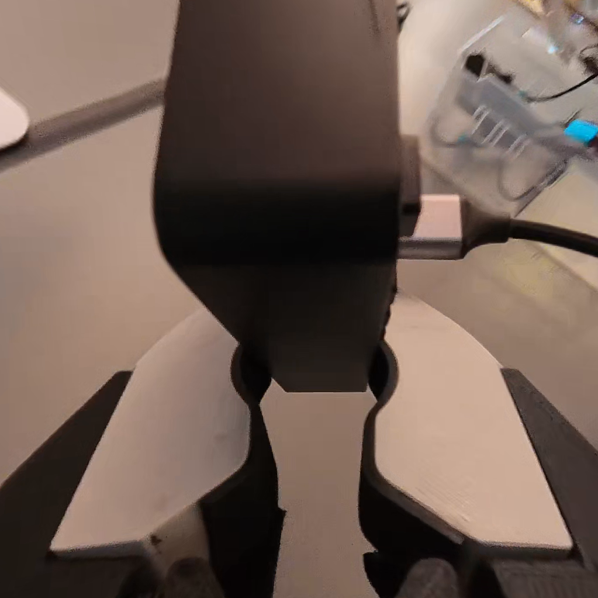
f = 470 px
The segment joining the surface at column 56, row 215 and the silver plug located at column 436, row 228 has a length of twenty-five centimetres.
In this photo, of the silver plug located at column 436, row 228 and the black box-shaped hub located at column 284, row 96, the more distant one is the silver plug.
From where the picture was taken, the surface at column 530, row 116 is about forty-two centimetres away.
